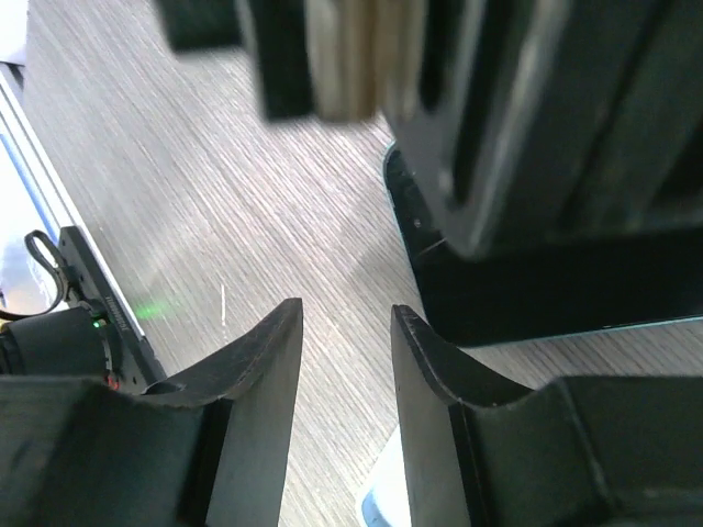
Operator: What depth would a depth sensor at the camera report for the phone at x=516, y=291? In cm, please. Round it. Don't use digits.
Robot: Twelve centimetres.
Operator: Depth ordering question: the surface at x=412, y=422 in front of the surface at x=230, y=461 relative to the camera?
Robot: No.
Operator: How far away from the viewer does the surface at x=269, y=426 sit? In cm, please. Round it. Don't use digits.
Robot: Nine centimetres.
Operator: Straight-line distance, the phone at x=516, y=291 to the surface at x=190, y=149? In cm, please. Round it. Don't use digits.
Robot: Eighteen centimetres.
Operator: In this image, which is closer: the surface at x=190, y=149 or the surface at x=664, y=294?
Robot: The surface at x=664, y=294.
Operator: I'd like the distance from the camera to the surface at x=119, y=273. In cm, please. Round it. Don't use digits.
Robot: Thirty-two centimetres.
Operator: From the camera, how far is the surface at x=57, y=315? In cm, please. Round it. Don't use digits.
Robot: Thirty-one centimetres.
